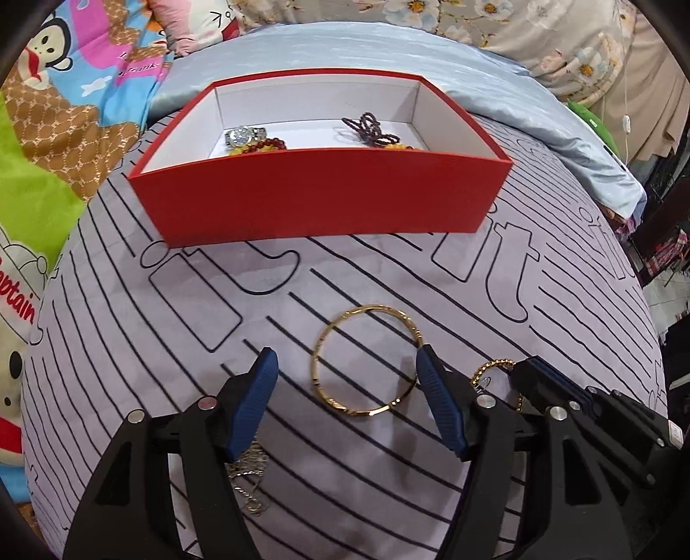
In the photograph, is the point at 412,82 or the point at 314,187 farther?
the point at 412,82

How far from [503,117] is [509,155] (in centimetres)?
12.8

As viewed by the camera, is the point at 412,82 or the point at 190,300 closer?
the point at 190,300

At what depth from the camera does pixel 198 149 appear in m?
0.19

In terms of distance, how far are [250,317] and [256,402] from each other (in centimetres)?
6.0

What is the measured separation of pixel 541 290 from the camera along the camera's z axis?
0.520ft

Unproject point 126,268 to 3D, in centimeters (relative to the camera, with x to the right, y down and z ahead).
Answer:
(-16.1, -0.8, 14.6)

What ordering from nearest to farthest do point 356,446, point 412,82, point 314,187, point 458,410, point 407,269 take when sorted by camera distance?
point 458,410
point 356,446
point 314,187
point 407,269
point 412,82

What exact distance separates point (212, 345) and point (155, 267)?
76mm

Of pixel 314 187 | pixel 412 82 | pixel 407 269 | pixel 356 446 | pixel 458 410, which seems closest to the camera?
pixel 458 410

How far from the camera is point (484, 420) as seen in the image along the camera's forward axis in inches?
2.54

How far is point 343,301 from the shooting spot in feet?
0.48

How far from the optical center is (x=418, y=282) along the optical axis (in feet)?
0.51

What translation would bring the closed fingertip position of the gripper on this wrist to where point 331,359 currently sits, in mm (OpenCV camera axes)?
(-7, 6, 0)

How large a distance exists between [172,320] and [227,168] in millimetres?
93

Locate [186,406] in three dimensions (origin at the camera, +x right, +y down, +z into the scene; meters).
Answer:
(-0.083, 0.067, 0.110)

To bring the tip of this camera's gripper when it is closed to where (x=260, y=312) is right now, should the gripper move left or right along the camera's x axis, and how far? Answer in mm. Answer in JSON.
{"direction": "left", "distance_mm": 47}

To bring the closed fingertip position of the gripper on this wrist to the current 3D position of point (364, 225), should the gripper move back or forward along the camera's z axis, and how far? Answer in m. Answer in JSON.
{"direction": "forward", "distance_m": 0.033}

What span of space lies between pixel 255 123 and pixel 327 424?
11.66 inches

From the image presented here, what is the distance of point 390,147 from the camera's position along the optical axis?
21.7cm

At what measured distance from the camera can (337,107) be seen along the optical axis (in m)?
0.25

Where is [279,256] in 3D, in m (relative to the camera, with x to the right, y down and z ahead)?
(-0.040, -0.014, 0.158)

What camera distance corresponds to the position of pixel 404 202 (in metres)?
0.15

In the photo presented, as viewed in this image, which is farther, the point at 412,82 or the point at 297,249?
the point at 412,82

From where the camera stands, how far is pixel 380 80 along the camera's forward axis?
0.731ft

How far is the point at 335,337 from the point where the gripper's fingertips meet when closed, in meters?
0.009

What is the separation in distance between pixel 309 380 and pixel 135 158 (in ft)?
1.07
